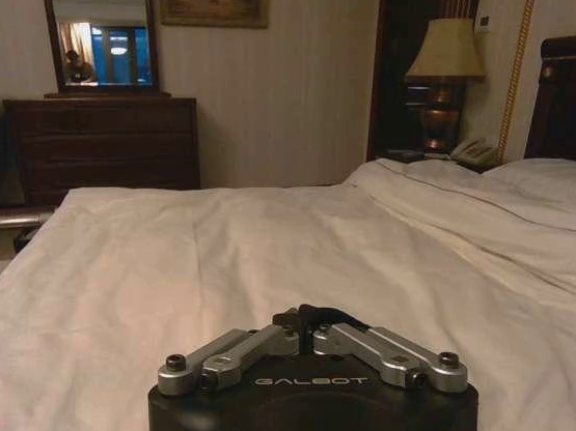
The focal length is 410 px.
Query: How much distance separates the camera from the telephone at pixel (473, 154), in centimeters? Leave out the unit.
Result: 210.1
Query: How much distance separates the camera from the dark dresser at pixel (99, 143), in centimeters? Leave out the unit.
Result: 256.9
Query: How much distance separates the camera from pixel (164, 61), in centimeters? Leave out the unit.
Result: 296.3
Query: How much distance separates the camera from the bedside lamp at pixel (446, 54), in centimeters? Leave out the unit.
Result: 216.8
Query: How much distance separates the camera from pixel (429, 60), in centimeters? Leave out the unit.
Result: 222.3
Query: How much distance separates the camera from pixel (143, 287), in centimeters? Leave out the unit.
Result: 75.7
